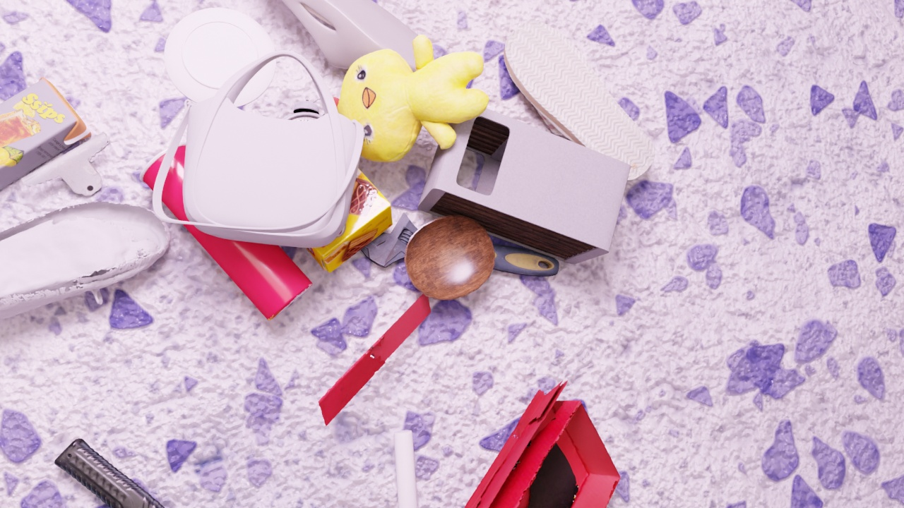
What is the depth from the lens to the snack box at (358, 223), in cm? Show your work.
Edge pixels: (380, 191), (327, 271)
Physical span across the line of sight ≈ 11.7 cm
Span in the image = sqrt((380 - 327)^2 + (271 - 191)^2) = 96 px
Focal length ≈ 650 px
Depth = focal length * physical span / span in the image = 650 * 11.7 / 96 = 79.2 cm
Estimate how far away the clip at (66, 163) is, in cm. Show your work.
Edge pixels: (23, 183), (104, 133)
Physical span across the line of sight ≈ 11.1 cm
Span in the image = sqrt((104 - 23)^2 + (183 - 133)^2) = 95 px
Depth = focal length * physical span / span in the image = 650 * 11.1 / 95 = 75.9 cm
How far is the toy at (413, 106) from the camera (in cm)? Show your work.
Edge pixels: (337, 100), (488, 100)
Physical span across the line of sight ≈ 17.8 cm
Span in the image = 488 - 337 = 151 px
Depth = focal length * physical span / span in the image = 650 * 17.8 / 151 = 76.6 cm
